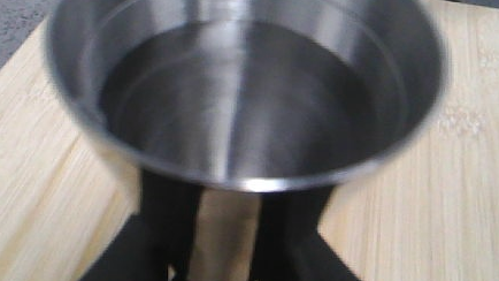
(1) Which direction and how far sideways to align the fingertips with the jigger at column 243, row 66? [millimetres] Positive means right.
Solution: 4
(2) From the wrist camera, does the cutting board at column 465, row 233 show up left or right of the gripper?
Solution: right
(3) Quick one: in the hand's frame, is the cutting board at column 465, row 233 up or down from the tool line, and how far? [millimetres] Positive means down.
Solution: 43
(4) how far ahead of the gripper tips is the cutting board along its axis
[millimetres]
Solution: 58
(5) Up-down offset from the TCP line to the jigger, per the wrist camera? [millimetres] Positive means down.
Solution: -41
